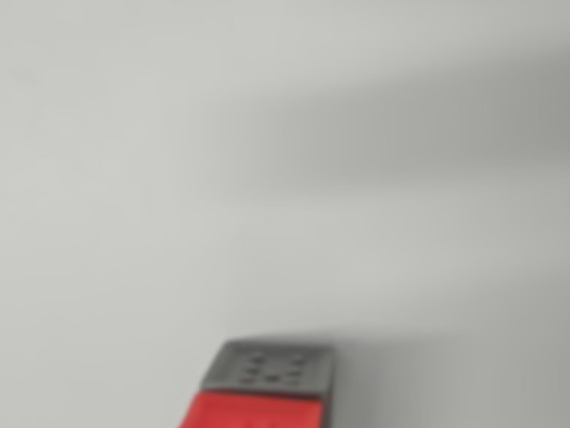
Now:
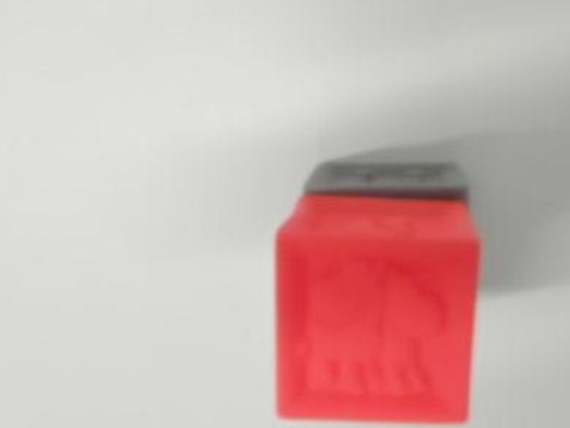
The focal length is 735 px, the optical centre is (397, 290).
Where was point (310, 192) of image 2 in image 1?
[204, 390]
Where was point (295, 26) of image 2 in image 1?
[209, 239]
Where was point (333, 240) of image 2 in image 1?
out of view
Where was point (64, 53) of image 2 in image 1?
[22, 248]
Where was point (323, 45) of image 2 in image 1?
[231, 254]
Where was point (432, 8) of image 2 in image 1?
[317, 231]
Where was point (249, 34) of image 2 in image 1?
[172, 242]
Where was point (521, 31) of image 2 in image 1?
[386, 252]
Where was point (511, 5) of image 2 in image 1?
[378, 233]
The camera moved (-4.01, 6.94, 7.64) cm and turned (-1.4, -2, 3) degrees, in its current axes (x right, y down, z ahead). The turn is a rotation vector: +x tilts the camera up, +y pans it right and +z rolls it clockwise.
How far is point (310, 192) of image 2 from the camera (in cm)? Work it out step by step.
Match in image 1: (204, 390)
Lens distortion: small
With the camera's turn undone = (204, 390) rotated by (1.4, 2, -3) degrees = (237, 380)
Parallax in y = 380 − 192 = 188 px
Pixels from centre = 380 − 290 = 90 px
Depth = (focal length × move down − pixels from centre × move ahead) / parallax = (735 × 6.94 − 90 × 7.64) / 188 = (5100.9 − 687.6) / 188 = 4413.3 / 188 = 23.5 cm
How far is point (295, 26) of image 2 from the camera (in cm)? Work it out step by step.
Match in image 1: (209, 239)
Lens distortion: small
With the camera's turn undone = (209, 239) rotated by (1.4, 2, -3) degrees = (233, 231)
Parallax in y = 231 − 26 = 205 px
Pixels from centre = 231 − 290 = -59 px
Depth = (focal length × move down − pixels from centre × move ahead) / parallax = (735 × 6.94 − (-59) × 7.64) / 205 = (5100.9 − (-450.76)) / 205 = 5551.66 / 205 = 27.1 cm
